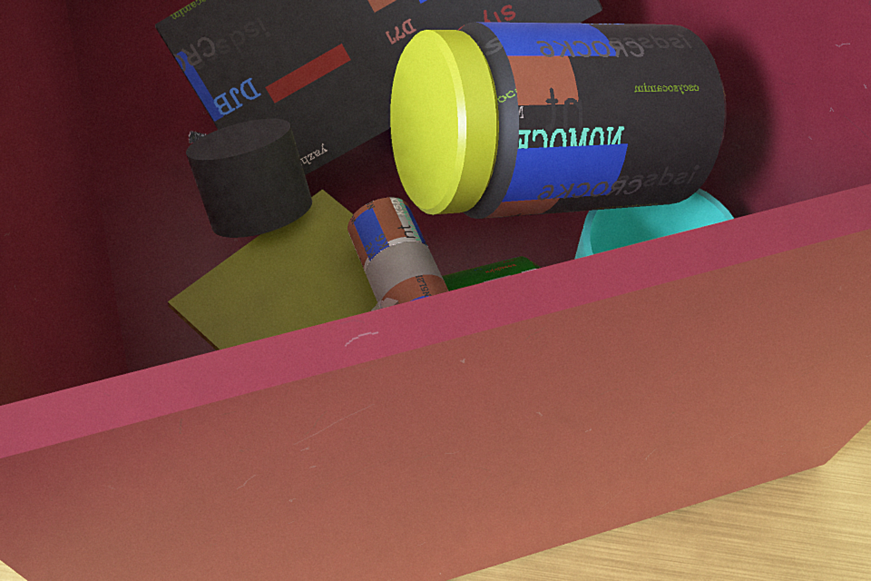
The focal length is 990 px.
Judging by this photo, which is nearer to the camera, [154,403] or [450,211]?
[154,403]

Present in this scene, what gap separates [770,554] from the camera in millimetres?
421

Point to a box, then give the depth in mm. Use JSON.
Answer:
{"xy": [321, 58], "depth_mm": 445}

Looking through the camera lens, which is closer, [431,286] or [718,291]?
[718,291]

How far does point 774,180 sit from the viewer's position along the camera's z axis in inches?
15.71

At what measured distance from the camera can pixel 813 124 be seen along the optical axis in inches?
14.31

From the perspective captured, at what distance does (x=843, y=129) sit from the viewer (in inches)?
13.64

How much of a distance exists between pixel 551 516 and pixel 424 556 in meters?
0.05

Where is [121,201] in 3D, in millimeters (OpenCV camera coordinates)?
(-159, -45, 498)

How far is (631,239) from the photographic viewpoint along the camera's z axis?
45.3 cm

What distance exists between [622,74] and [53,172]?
0.22m

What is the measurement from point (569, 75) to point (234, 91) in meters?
0.18

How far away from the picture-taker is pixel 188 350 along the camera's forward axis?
45.7 centimetres

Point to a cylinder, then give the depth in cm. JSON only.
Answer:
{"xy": [249, 177], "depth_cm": 37.5}

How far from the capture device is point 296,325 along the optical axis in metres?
0.37

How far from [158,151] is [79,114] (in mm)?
43

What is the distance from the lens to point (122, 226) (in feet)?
1.61

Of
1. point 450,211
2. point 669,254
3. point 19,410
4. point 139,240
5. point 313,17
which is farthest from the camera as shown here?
point 139,240

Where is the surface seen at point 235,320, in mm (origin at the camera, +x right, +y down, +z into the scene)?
(-75, 11, 368)
